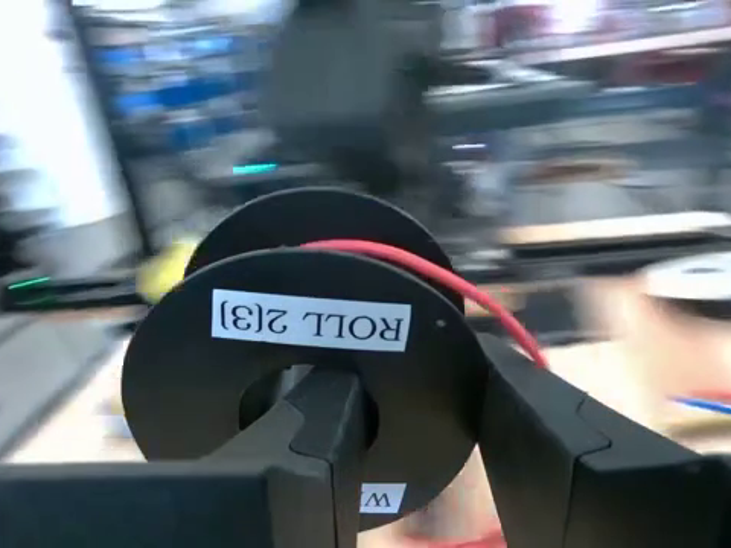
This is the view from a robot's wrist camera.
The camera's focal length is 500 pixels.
dist the labelled flange at (191,370) to the white label at (255,317)? Use a full sentence. The Euclidean distance from the labelled flange at (191,370) to the white label at (255,317) measures 0.017 meters.
What's the real length of the white label at (255,317), longest dimension? Use a full sentence. The longest measurement of the white label at (255,317) is around 0.035 meters.
From where this photo was taken, how far away is the labelled flange at (191,370)? Use a full sentence. Relative to the camera, the labelled flange at (191,370) sits at a depth of 0.091 meters.
